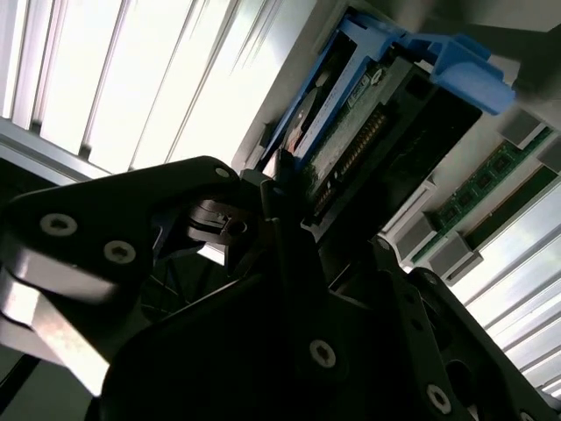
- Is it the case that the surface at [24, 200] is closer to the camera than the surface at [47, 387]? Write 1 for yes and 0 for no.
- 1
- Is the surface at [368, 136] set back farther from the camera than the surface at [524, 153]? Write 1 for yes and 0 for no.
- 0
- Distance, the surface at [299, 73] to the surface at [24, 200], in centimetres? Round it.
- Looks like 20 cm.
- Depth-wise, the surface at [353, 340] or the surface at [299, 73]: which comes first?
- I'd say the surface at [353, 340].
